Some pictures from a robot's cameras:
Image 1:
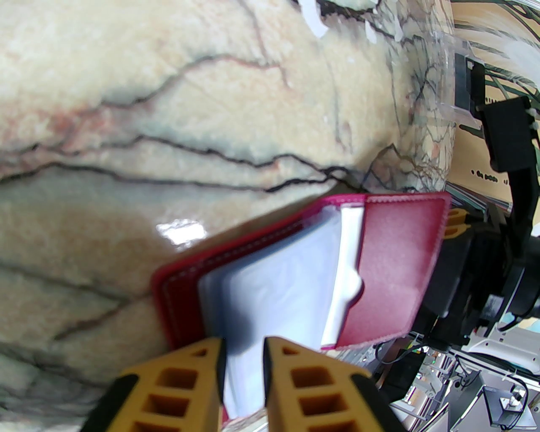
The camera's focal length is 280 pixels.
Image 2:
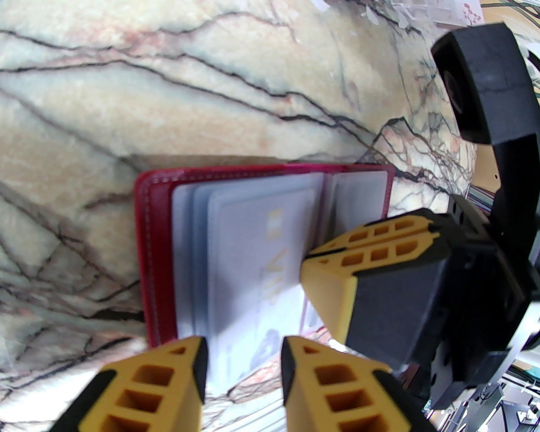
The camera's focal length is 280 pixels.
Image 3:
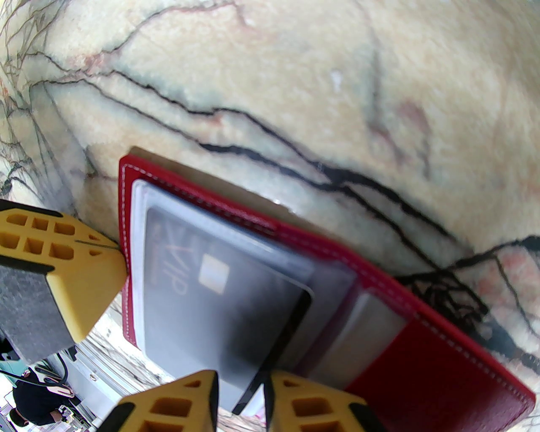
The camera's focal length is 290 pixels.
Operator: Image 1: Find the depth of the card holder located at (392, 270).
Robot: 12.6 centimetres
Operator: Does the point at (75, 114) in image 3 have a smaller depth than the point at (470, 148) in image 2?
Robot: Yes
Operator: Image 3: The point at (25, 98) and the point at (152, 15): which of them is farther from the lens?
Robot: The point at (25, 98)
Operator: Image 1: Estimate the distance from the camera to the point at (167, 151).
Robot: 6.5 centimetres
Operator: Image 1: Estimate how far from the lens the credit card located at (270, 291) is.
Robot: 9.0 centimetres
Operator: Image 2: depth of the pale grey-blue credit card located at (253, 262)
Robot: 10.4 centimetres
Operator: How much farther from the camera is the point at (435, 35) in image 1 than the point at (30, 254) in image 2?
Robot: 16.2 centimetres
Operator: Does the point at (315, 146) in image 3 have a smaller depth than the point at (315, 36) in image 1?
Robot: Yes
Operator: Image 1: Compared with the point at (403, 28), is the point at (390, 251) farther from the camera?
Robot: No
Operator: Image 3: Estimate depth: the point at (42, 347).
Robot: 7.9 centimetres
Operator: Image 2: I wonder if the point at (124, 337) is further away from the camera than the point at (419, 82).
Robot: No
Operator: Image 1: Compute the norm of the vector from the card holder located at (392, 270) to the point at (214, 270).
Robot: 9.7 centimetres
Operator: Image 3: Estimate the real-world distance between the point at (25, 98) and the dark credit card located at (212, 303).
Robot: 16.3 centimetres
